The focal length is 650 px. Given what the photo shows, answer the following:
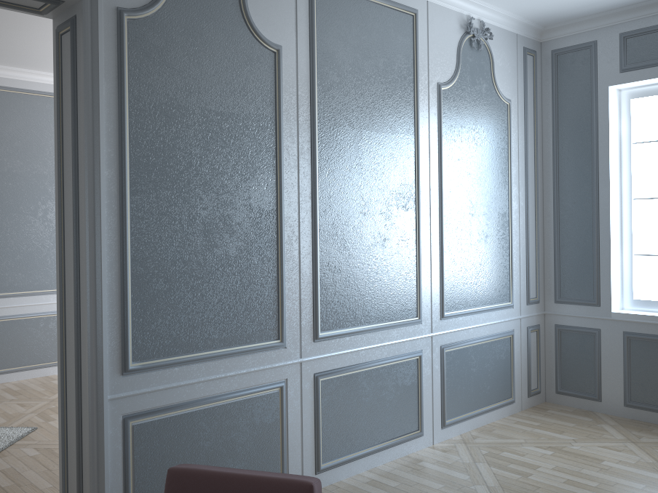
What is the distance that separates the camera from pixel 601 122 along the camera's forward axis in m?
4.42

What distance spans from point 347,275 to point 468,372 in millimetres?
1264

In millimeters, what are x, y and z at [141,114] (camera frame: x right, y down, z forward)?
(-752, -531, 2583)

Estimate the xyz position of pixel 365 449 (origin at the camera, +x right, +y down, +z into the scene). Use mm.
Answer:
(197, 1085, 3486)

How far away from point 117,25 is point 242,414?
1732 mm

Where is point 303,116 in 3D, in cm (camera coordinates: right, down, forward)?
(-13, -64, 316)

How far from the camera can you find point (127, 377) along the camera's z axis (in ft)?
8.40

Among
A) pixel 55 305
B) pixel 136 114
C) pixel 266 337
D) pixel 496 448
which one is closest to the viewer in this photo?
pixel 136 114

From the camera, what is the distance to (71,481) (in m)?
2.61

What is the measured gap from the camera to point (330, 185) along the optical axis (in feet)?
10.8

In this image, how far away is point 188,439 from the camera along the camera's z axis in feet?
9.02

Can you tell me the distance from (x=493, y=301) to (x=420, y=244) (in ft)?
2.86

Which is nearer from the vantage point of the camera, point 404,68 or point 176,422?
point 176,422

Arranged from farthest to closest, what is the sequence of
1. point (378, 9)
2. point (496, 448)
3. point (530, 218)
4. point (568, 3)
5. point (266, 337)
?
1. point (530, 218)
2. point (568, 3)
3. point (496, 448)
4. point (378, 9)
5. point (266, 337)

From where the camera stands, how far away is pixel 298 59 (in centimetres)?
314

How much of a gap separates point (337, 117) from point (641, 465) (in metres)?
2.49

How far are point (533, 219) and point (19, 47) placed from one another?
413cm

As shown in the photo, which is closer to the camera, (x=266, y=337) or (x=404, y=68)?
(x=266, y=337)

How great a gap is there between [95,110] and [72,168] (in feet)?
0.79

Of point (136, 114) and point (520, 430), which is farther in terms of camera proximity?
point (520, 430)

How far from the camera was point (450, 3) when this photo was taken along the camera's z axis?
13.0 feet

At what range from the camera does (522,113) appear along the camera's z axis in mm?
4558

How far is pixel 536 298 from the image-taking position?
469 cm
